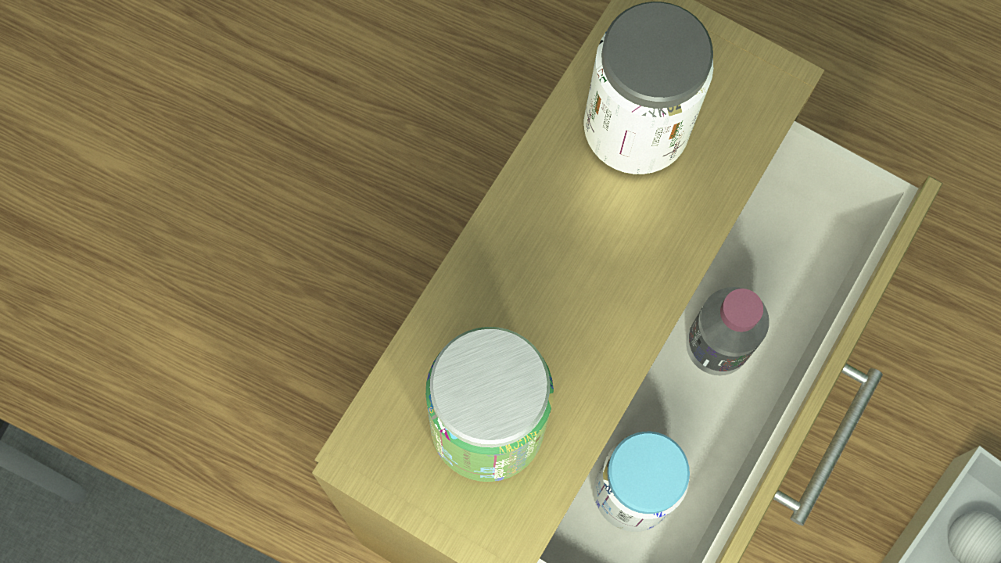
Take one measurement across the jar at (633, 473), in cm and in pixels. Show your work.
Real size ≈ 6.1 cm
Endpoints: (610, 450), (671, 511)
Size in the image = √((671 − 610)² + (511 − 450)²) = 86 px
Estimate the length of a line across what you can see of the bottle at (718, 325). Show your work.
Real size ≈ 5.0 cm
Endpoints: (699, 312), (754, 349)
Size in the image = √((754 − 699)² + (349 − 312)²) = 66 px
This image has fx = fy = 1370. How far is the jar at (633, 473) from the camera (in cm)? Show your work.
Distance = focal length × real size ÷ size in the image = 1370 × 6.1 ÷ 86 = 97.2 cm
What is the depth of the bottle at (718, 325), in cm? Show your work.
Distance = focal length × real size ÷ size in the image = 1370 × 5.0 ÷ 66 = 103.8 cm
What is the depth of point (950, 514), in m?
1.392
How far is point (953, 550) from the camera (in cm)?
135.0
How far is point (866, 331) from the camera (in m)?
1.450
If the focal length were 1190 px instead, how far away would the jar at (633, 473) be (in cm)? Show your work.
Distance = focal length × real size ÷ size in the image = 1190 × 6.1 ÷ 86 = 84.4 cm
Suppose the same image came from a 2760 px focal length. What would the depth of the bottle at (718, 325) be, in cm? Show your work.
Distance = focal length × real size ÷ size in the image = 2760 × 5.0 ÷ 66 = 209.1 cm
